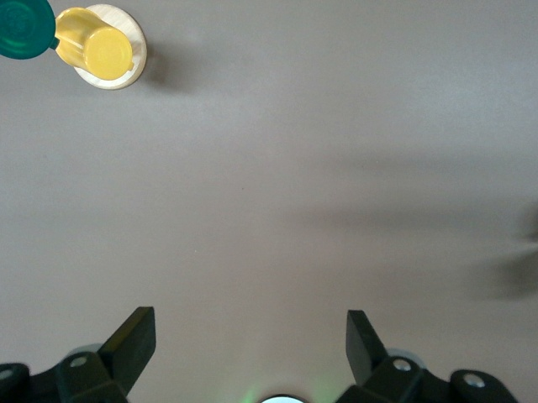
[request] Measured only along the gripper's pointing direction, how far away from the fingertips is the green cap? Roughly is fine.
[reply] 137 millimeters
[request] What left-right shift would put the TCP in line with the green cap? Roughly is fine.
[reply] left by 203 millimeters
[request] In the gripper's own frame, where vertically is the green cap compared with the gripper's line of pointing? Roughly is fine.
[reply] up by 212 millimeters
